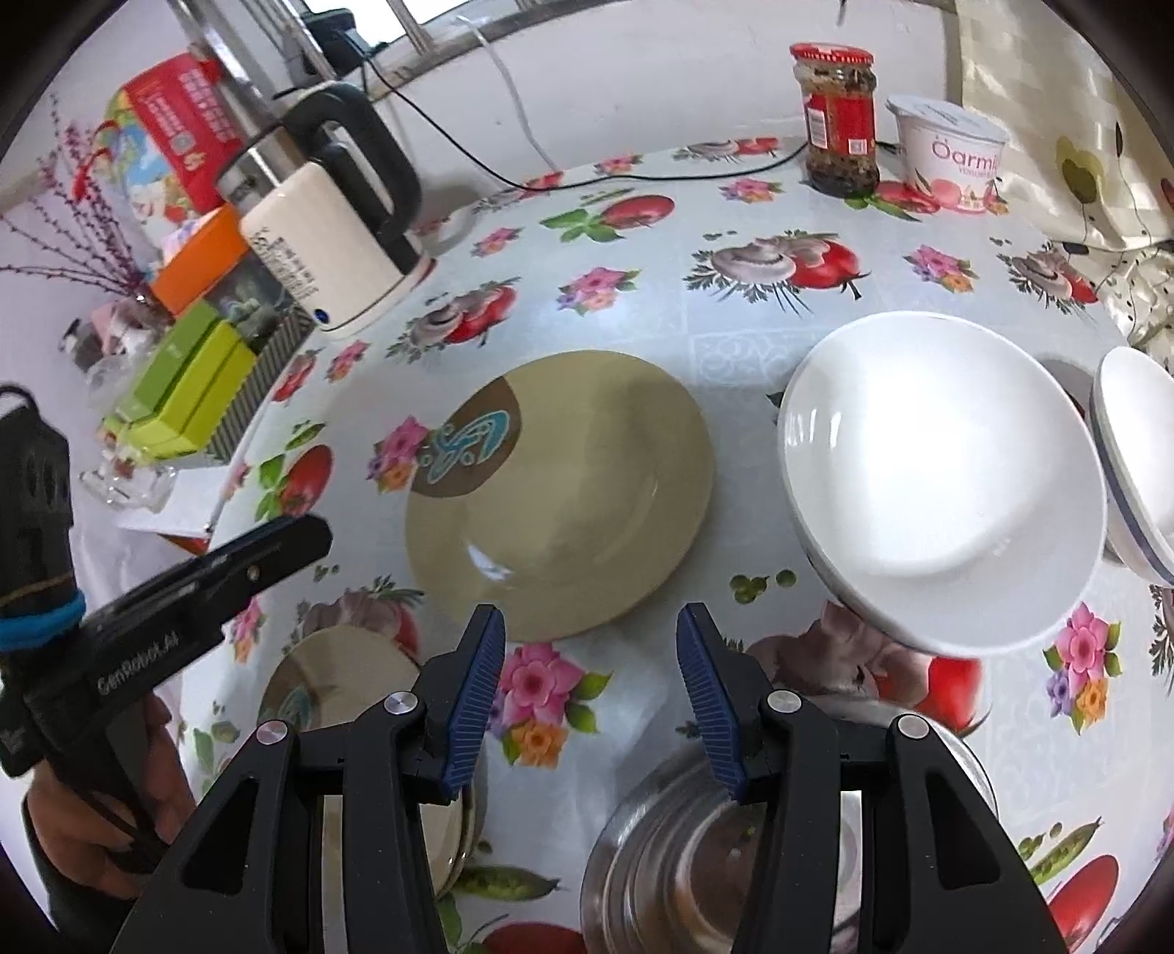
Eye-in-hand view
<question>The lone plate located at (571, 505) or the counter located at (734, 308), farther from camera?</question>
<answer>the counter</answer>
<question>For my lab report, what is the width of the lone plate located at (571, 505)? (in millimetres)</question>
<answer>147 millimetres</answer>
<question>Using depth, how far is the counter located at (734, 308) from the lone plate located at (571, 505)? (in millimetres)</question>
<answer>151 millimetres</answer>
